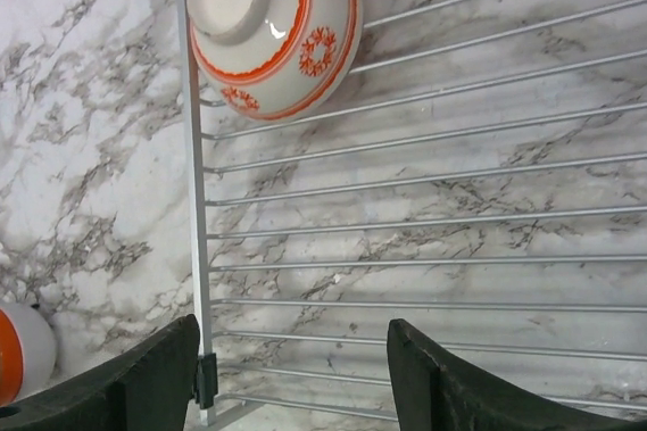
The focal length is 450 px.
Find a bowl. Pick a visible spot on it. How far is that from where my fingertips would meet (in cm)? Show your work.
Where the fingertips would meet: at (290, 329), depth ≈ 14.9 cm
Bowl: at (275, 54), depth ≈ 24.1 cm
Ahead = object depth − fingertip depth = 24.1 − 14.9 = 9.2 cm
Right of the fingertips ≈ -1.2 cm
Down from the fingertips ≈ -13.7 cm
Distance = √(ahead² + right² + down²) = √(9.2² + (-1.2)² + (-13.7)²) = 16.5 cm
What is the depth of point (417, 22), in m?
0.288
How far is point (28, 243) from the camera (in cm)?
50.4
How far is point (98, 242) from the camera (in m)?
0.448
